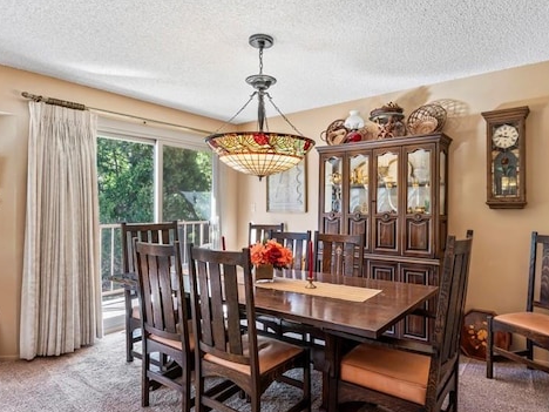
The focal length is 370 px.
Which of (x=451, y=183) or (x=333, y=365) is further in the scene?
(x=451, y=183)

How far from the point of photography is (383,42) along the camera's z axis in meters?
2.60

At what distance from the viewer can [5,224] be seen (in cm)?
321

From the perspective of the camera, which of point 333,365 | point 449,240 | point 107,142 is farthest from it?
point 107,142

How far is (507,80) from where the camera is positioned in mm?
3004

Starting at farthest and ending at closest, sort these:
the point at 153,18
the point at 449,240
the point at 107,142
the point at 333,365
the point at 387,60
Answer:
the point at 107,142 → the point at 387,60 → the point at 153,18 → the point at 333,365 → the point at 449,240

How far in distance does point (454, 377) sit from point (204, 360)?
1.39 meters

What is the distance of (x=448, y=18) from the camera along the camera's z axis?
2.24 meters

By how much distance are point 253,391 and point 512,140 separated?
2.75 meters

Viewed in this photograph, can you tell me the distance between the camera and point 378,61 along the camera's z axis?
2.93 metres

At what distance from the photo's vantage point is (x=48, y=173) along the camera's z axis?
3299mm

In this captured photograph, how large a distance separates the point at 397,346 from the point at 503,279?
1906mm

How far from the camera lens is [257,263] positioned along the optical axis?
2.49 metres

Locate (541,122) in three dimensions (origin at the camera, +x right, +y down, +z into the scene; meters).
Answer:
(2.15, -0.67, 2.83)

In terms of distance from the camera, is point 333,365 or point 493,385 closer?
point 333,365

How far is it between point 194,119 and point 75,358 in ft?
9.46

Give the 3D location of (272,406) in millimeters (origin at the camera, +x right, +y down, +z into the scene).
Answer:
(-8, 1306, 2374)

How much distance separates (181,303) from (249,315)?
509 mm

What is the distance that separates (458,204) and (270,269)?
6.24 feet

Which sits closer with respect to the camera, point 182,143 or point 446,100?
point 446,100

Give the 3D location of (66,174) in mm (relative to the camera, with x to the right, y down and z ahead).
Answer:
(-1859, -283, 3391)

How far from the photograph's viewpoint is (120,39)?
2.63 meters

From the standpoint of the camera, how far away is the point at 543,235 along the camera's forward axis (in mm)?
2774
